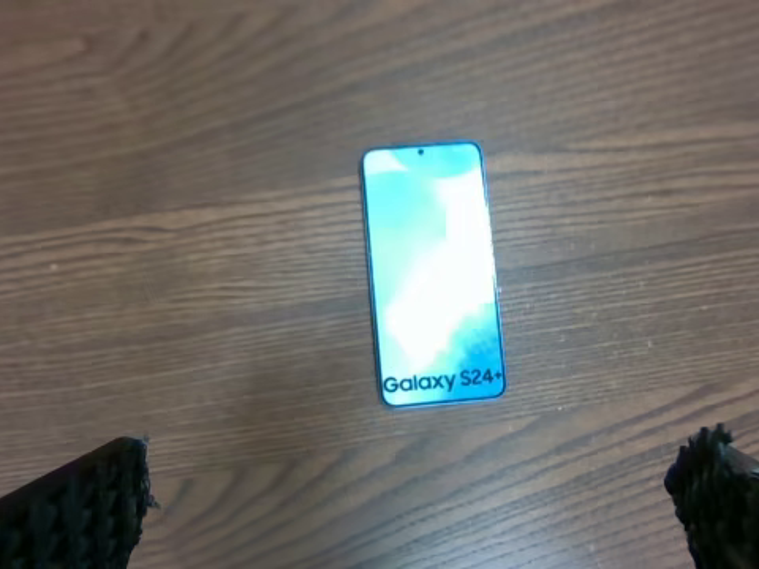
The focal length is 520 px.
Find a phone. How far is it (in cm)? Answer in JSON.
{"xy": [438, 346], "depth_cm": 30.9}
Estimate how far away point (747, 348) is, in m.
0.319
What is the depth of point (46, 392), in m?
0.307
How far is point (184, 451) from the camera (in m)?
0.305
